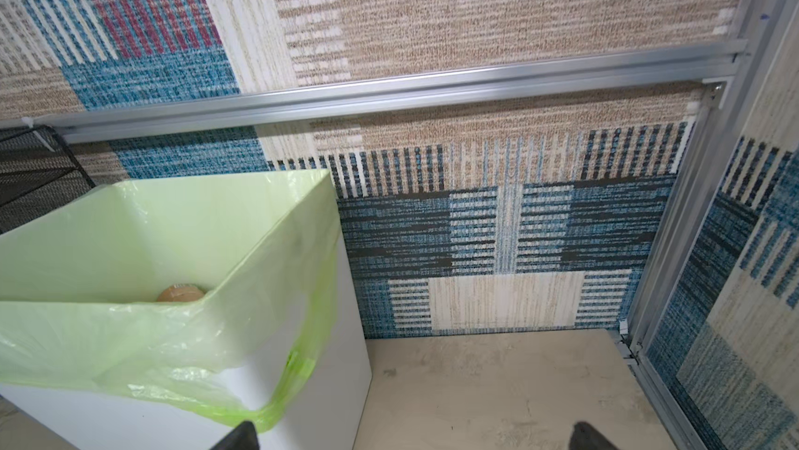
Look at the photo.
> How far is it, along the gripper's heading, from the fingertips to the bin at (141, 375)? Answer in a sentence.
Counting only the direction the gripper points, the bin at (141, 375) is ahead of the jaw tips by 10.0 centimeters.
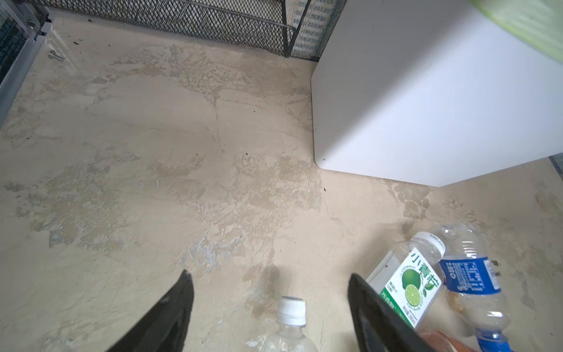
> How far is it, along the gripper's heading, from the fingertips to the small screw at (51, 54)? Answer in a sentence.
Counting only the direction the gripper points, the small screw at (51, 54) is ahead of the jaw tips by 27.5 centimeters.
